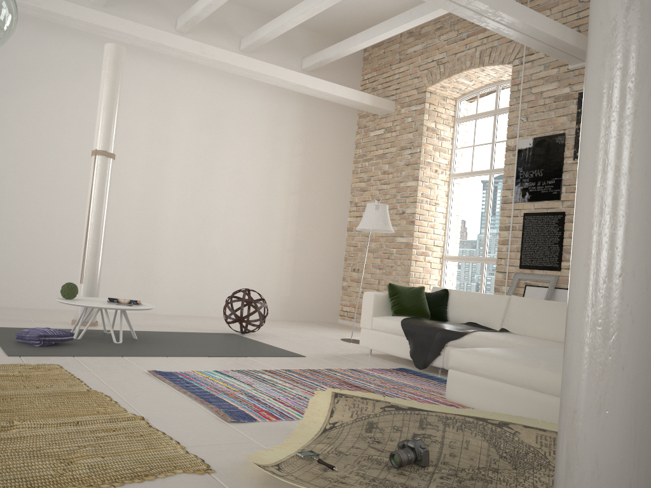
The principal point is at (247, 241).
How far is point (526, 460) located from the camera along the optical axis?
258cm

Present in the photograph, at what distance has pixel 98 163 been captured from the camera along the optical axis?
20.3 feet

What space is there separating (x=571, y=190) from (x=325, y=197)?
392cm

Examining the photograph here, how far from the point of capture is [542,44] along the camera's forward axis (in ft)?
19.9

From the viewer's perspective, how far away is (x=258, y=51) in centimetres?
887

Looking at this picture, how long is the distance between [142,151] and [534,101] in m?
5.11

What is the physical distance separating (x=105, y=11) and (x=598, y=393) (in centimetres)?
772

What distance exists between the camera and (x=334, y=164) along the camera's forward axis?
9.62 meters

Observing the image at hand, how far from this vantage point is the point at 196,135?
8.37 m

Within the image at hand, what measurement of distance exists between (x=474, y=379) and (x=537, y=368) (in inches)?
16.8

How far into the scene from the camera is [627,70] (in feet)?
4.66

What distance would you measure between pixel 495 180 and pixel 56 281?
625 cm

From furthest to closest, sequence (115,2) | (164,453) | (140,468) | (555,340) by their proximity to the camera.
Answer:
(115,2)
(555,340)
(164,453)
(140,468)

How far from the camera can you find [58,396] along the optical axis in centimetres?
312

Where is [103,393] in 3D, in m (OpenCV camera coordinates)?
(-0.84, 0.89, 3.31)

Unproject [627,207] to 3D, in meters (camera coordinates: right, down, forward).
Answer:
(0.93, -0.08, 1.39)

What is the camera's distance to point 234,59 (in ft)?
25.1

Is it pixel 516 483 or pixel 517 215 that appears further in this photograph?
pixel 517 215

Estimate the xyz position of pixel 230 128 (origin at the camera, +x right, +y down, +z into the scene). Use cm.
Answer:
(-26, -172, 865)

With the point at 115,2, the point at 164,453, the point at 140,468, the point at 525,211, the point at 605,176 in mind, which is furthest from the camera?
the point at 115,2

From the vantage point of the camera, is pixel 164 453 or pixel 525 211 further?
pixel 525 211

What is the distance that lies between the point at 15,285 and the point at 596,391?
691 cm

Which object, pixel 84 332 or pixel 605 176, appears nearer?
pixel 605 176
